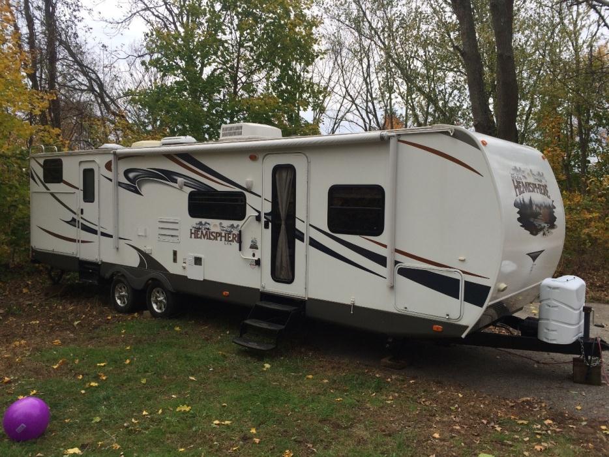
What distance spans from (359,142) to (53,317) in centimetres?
610

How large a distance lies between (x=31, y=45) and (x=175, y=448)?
15.6m

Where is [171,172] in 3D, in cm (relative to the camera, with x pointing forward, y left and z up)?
(771, 201, 85)

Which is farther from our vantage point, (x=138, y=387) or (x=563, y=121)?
(x=563, y=121)

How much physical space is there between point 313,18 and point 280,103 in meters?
2.65

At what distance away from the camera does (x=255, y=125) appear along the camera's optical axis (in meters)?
7.16

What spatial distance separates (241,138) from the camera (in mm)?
7043

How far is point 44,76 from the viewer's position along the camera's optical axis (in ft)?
56.6

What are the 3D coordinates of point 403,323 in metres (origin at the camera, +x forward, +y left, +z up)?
(5.38, -1.05, -1.00)

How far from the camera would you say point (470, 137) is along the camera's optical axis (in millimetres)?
4879

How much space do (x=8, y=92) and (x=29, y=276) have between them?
419 cm

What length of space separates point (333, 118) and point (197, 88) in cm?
1727

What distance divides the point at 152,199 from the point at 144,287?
1.43 meters

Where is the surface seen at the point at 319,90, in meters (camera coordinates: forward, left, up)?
(14.02, -0.40, 3.81)

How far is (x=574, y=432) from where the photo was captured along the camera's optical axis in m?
4.27

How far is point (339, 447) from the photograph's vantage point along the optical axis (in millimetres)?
4043

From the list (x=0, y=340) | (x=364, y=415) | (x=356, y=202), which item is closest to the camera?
(x=364, y=415)

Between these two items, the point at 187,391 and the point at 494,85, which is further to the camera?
the point at 494,85

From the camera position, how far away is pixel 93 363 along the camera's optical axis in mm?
6031

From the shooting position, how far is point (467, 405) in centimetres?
484

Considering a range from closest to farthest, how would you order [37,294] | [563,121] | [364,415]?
[364,415]
[37,294]
[563,121]

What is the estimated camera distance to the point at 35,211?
1009 cm

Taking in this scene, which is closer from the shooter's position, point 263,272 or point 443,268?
point 443,268
